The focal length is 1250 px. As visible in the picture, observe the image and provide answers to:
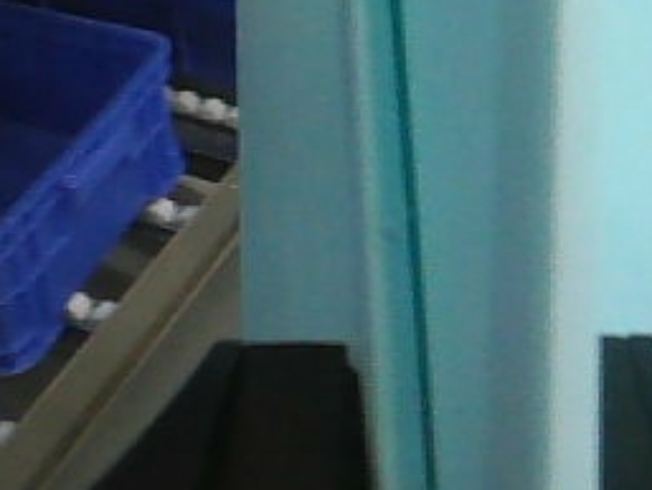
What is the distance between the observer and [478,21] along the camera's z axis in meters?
0.099

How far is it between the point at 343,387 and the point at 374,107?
2.7 cm

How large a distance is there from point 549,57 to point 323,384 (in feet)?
0.113

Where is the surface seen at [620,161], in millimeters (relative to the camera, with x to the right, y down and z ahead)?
(47, -13, 198)

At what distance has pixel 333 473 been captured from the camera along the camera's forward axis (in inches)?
3.81

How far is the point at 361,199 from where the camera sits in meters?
0.119

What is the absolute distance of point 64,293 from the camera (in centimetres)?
112.4

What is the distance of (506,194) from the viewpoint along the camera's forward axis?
9.2cm

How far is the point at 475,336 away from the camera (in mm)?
97

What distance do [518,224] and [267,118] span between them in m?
0.113

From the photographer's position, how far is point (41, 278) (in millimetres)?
1069

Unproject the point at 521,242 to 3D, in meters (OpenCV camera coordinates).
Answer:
(0.014, 0.000, 0.090)

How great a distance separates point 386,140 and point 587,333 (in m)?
0.034

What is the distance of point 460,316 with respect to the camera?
0.331 ft

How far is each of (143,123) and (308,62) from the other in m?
0.983

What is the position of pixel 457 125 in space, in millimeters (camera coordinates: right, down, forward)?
(11, -10, 106)

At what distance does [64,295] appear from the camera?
44.33 inches
